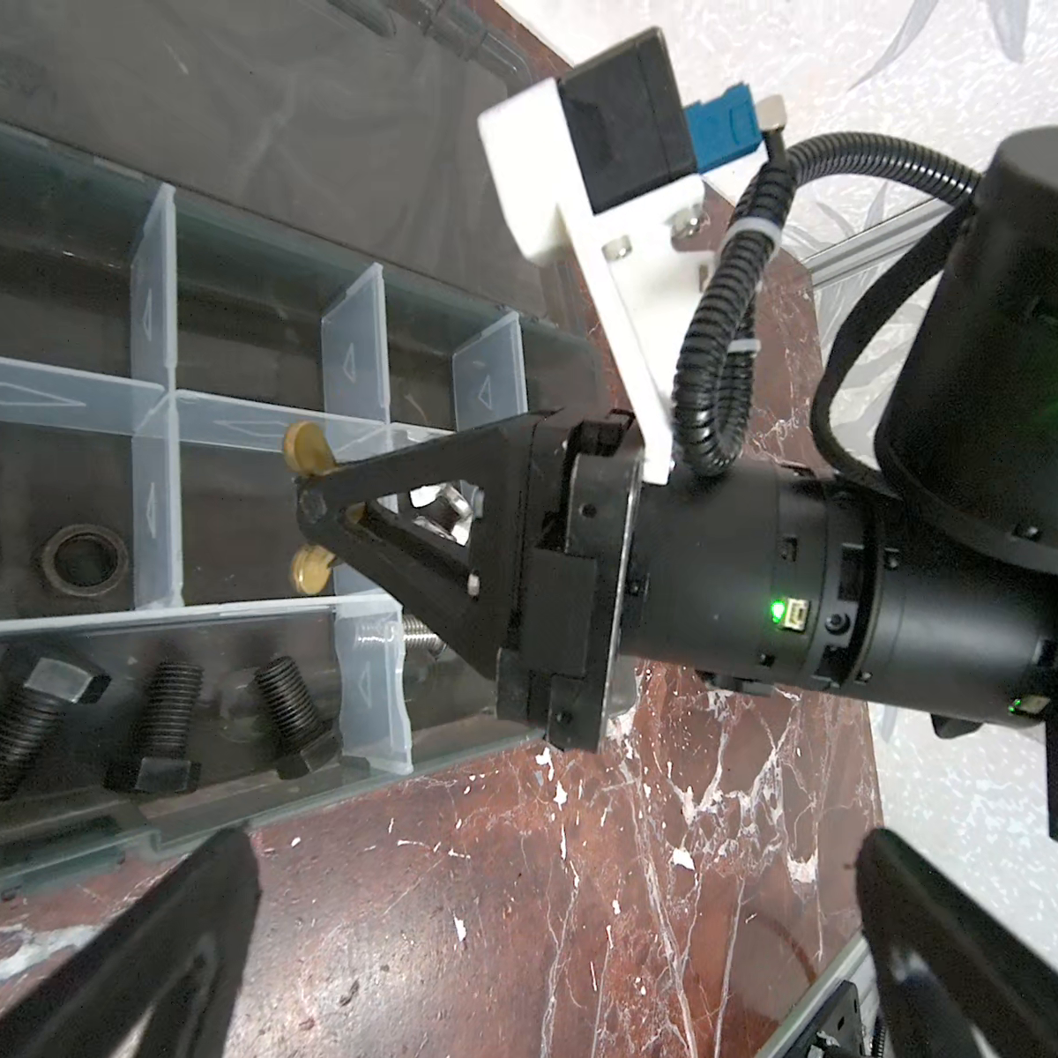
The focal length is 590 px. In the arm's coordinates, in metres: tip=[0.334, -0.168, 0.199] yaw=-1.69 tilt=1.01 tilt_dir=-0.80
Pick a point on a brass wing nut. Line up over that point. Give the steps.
Brass wing nut: pixel (311, 571)
Going straight down, the gripper lands at: (203, 772)
Error right in the picture ≈ 0.007 m
Error up in the picture ≈ 0.062 m
Picture right, in the arm's axes = (cos(yaw), sin(yaw)) = (cos(-1.69), sin(-1.69)) = (-0.119, -0.993)
Picture up, in the arm's axes = (-sin(yaw), cos(yaw)) = (0.993, -0.119)
Move = error right × picture right + error up × picture up = 0.007 × (-0.119, -0.993) + 0.062 × (0.993, -0.119) = (0.061, -0.014) m
New position = tip + move = (0.334, -0.168) + (0.061, -0.014) = (0.395, -0.182) m
Length of the move = √(0.061² + (-0.014)²) = 0.063 m
Lined up before the move (within 0.02 m)? 0.063 ≥ 0.02, so no
